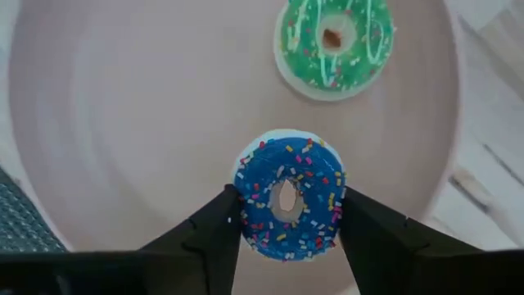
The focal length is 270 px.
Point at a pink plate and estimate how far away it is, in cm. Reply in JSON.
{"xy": [123, 123], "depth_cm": 13.6}
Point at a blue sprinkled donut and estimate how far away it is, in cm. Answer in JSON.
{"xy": [288, 197], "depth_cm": 11.9}
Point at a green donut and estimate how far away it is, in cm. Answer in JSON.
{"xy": [335, 41], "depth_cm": 10.6}
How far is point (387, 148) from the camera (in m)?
0.119
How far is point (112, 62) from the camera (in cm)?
13.2
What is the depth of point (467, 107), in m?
0.123
